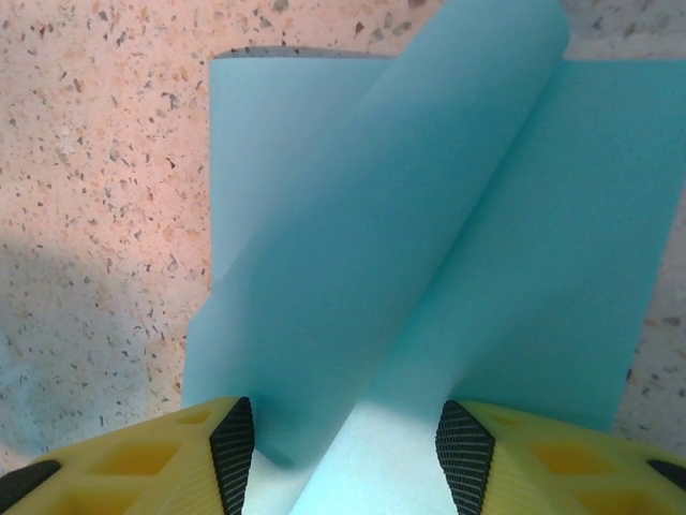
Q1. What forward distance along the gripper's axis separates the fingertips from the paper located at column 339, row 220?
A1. It's 16 mm.

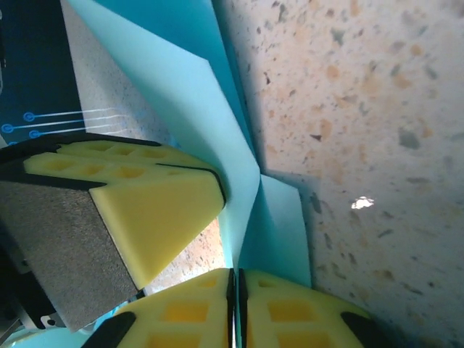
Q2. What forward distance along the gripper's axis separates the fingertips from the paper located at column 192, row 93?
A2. It's 25 mm.

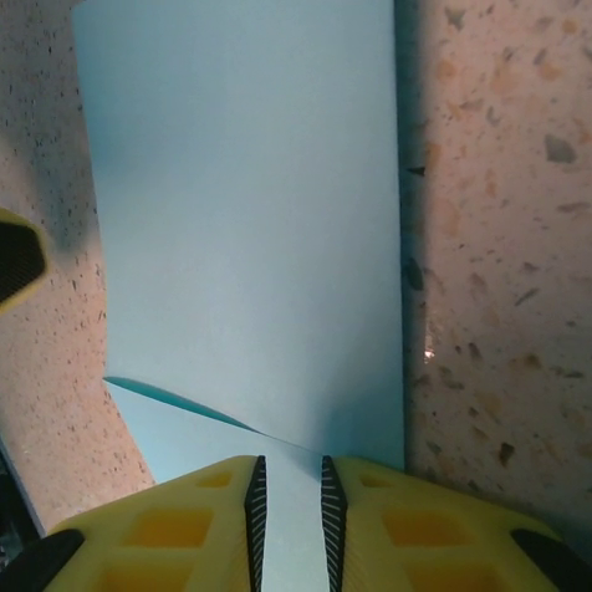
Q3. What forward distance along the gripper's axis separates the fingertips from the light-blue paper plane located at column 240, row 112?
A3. It's 34 mm.

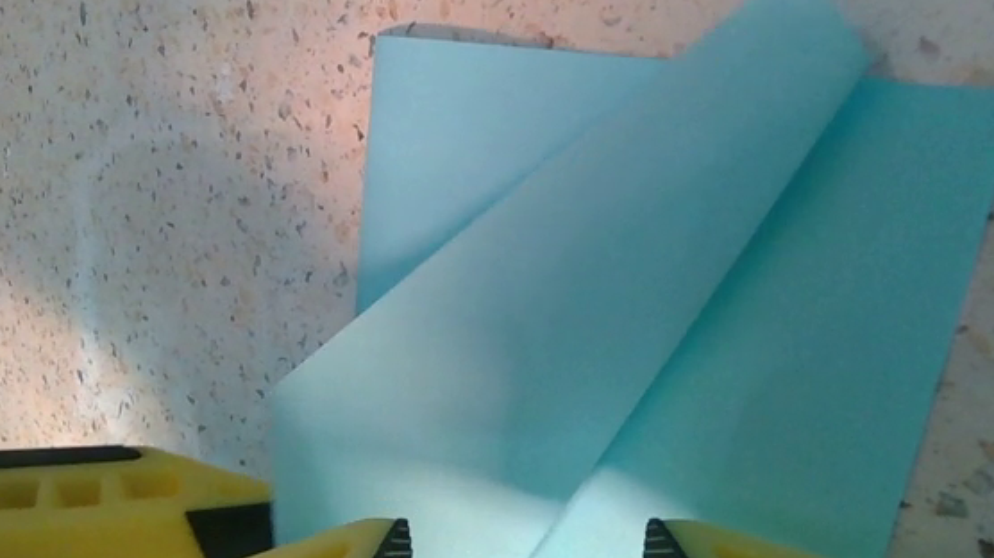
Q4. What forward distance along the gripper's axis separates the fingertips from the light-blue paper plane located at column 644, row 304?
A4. It's 17 mm.

